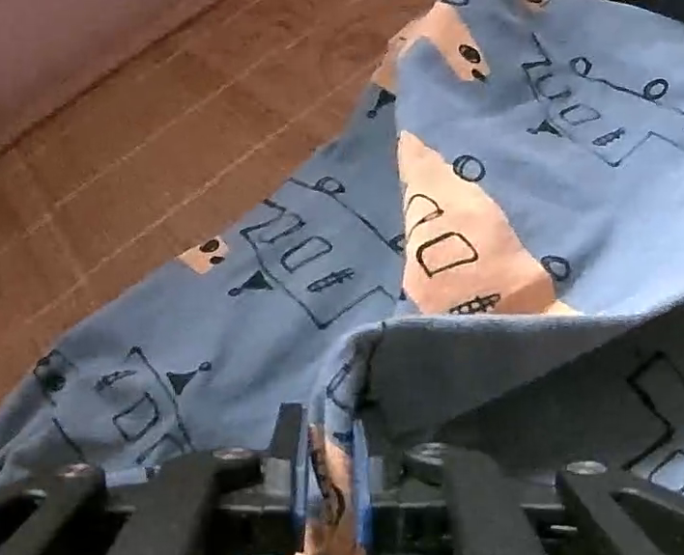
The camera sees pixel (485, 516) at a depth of 8.5 cm.
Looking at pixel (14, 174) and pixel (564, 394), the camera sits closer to pixel (564, 394).
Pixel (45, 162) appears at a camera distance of 39.4 cm.
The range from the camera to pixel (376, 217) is 27.0 cm.
